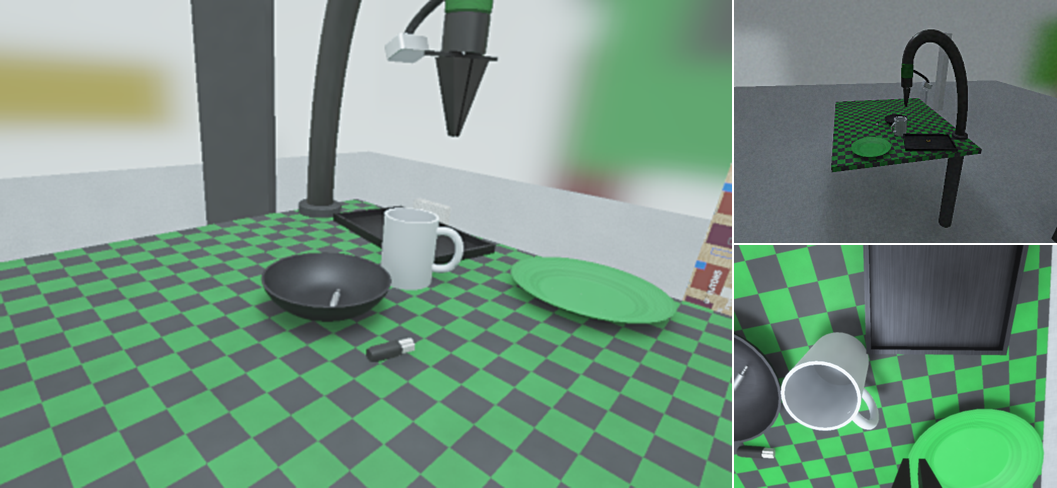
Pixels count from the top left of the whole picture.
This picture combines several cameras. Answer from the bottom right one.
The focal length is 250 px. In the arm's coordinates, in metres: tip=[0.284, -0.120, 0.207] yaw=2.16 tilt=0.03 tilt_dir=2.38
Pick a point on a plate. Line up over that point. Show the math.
Plate: pixel (980, 451)
Going straight down, the gripper lands at: (900, 352)
Error right in the image ≈ 0.120 m
Error up in the image ≈ -0.159 m
Image right, in the arm's axes = (cos(yaw), sin(yaw)) = (cos(2.16), sin(2.16)) = (-0.556, 0.831)
Image up, in the arm's axes = (-sin(yaw), cos(yaw)) = (-0.831, -0.556)
Move = error right × image right + error up × image up = 0.120 × (-0.556, 0.831) + (-0.159) × (-0.831, -0.556) = (0.065, 0.188) m
Target = tip + move = (0.284, -0.120) + (0.065, 0.188) = (0.349, 0.068) m
Distance to move = √(0.065² + 0.188²) = 0.199 m
Lined up to begin with (within 0.02 m)? 0.199 ≥ 0.02, so no
